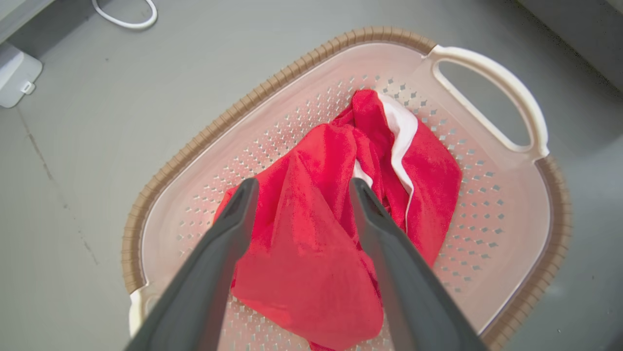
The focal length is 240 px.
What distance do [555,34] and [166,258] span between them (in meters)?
0.611

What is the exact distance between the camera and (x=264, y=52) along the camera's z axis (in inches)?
14.70

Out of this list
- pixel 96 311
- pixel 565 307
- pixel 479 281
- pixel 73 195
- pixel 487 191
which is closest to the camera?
pixel 479 281

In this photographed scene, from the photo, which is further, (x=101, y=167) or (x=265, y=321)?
(x=101, y=167)

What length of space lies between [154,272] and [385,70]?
254 mm

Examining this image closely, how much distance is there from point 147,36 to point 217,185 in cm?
33.5

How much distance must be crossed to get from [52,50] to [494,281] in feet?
2.296

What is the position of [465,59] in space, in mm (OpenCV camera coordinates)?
(109, -77, 165)

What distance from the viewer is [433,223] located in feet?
0.750

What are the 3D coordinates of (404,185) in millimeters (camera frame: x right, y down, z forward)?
(88, 16, 224)

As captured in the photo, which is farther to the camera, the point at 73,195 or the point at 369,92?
the point at 73,195

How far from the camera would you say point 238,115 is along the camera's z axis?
18.7cm

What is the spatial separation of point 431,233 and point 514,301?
0.267 feet

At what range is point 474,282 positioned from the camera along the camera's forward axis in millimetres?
185

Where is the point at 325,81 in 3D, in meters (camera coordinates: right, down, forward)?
(0.014, -0.080, 0.223)

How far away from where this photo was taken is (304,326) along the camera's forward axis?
0.659 ft

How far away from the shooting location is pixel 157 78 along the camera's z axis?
14.67 inches

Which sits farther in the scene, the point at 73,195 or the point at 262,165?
the point at 73,195

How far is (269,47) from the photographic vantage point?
1.231 feet

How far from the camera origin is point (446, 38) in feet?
1.200

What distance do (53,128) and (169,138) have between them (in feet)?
0.674

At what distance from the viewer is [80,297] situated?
1.029 ft

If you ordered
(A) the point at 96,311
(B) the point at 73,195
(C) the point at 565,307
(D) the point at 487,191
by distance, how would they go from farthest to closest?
(B) the point at 73,195, (A) the point at 96,311, (C) the point at 565,307, (D) the point at 487,191
